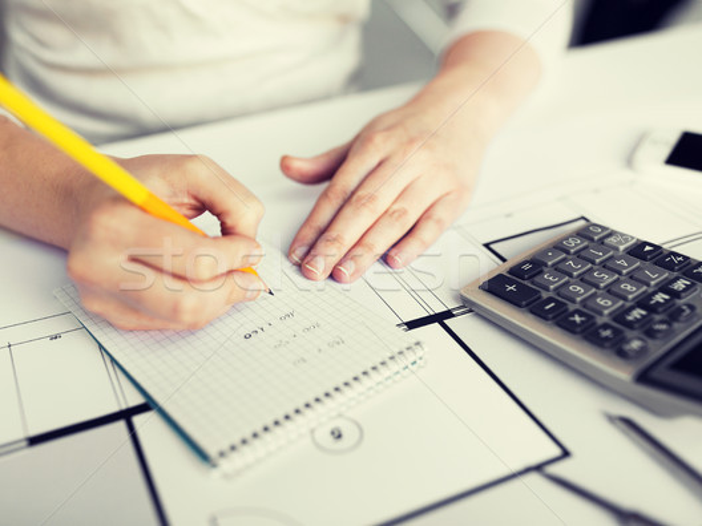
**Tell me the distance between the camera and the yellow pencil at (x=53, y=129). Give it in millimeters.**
317 millimetres.

